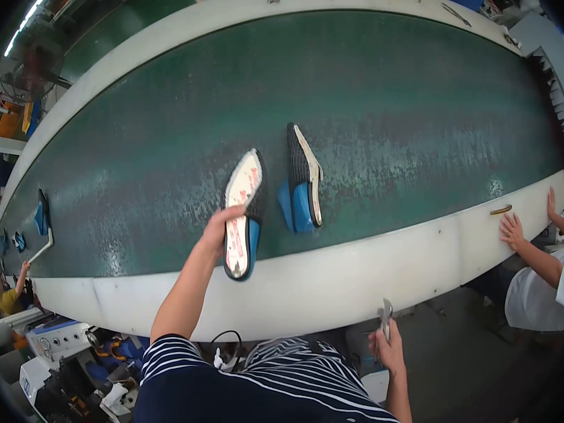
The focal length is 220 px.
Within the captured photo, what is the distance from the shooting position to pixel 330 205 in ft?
1.915

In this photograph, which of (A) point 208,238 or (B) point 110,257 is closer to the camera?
(A) point 208,238

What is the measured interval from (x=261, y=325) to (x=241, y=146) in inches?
20.22

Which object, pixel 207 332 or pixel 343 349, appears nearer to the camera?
pixel 343 349

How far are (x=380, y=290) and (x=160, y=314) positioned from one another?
54.5cm

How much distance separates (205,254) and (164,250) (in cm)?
32.8

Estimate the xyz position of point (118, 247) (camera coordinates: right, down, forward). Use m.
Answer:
(-0.624, 0.140, 0.646)

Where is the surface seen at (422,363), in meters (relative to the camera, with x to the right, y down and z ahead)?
(1.497, 1.625, 1.516)

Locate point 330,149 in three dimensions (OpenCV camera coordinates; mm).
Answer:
(136, -174, 579)

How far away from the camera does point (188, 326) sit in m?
0.348

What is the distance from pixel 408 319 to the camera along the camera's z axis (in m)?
1.253

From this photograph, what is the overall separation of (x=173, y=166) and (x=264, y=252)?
1.298 feet

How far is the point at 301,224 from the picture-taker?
537 mm

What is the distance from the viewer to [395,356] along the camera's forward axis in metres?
0.370

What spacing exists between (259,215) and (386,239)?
1.155 feet

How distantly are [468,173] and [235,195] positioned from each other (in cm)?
76.2

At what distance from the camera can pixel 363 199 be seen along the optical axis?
0.576 metres

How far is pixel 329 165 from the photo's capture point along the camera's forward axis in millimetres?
583

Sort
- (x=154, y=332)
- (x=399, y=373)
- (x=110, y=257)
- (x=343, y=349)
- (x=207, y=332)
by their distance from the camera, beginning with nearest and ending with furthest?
(x=154, y=332), (x=399, y=373), (x=343, y=349), (x=207, y=332), (x=110, y=257)

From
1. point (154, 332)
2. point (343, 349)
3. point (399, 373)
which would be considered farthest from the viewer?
point (343, 349)

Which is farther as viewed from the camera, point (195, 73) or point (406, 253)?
point (195, 73)

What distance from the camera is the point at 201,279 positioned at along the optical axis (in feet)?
1.252

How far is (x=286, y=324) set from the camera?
21.51 inches
